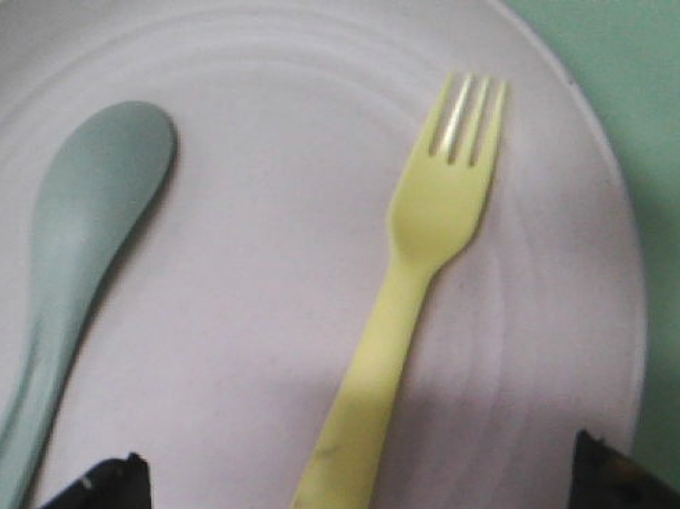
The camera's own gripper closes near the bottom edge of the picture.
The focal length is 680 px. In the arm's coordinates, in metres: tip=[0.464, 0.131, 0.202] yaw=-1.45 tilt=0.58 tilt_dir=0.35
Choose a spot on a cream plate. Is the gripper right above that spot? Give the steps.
Cream plate: at (225, 332)
Where the gripper would land: (398, 485)
Gap right in the image ≈ -0.048 m
Gap up in the image ≈ 0.044 m
Image right, in the arm's axes = (cos(yaw), sin(yaw)) = (cos(-1.45), sin(-1.45)) = (0.121, -0.993)
Image up, in the arm's axes = (-sin(yaw), cos(yaw)) = (0.993, 0.121)
Move = gap right × image right + gap up × image up = -0.048 × (0.121, -0.993) + 0.044 × (0.993, 0.121) = (0.038, 0.053) m
Goal = tip + move = (0.464, 0.131) + (0.038, 0.053) = (0.502, 0.184) m
Distance to move = √(0.038² + 0.053²) = 0.065 m
Lined up (within 0.02 m)? 0.065 ≥ 0.02, so no
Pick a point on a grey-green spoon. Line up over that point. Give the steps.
Grey-green spoon: at (107, 172)
Where the gripper would land: (398, 485)
Gap right in the image ≈ -0.077 m
Gap up in the image ≈ 0.089 m
Image right, in the arm's axes = (cos(yaw), sin(yaw)) = (cos(-1.45), sin(-1.45)) = (0.121, -0.993)
Image up, in the arm's axes = (-sin(yaw), cos(yaw)) = (0.993, 0.121)
Move = gap right × image right + gap up × image up = -0.077 × (0.121, -0.993) + 0.089 × (0.993, 0.121) = (0.079, 0.087) m
Goal = tip + move = (0.464, 0.131) + (0.079, 0.087) = (0.543, 0.218) m
Distance to move = √(0.079² + 0.087²) = 0.118 m
Already lined up (within 0.02 m)? 0.118 ≥ 0.02, so no
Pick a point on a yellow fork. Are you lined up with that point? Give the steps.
Yellow fork: at (437, 204)
Where the gripper would land: (398, 485)
Gap right in the image ≈ 0.015 m
Gap up in the image ≈ 0.078 m
Image right, in the arm's axes = (cos(yaw), sin(yaw)) = (cos(-1.45), sin(-1.45)) = (0.121, -0.993)
Image up, in the arm's axes = (-sin(yaw), cos(yaw)) = (0.993, 0.121)
Move = gap right × image right + gap up × image up = 0.015 × (0.121, -0.993) + 0.078 × (0.993, 0.121) = (0.079, -0.005) m
Goal = tip + move = (0.464, 0.131) + (0.079, -0.005) = (0.543, 0.126) m
Distance to move = √(0.079² + (-0.005)²) = 0.079 m
Lined up (within 0.02 m)? 0.079 ≥ 0.02, so no
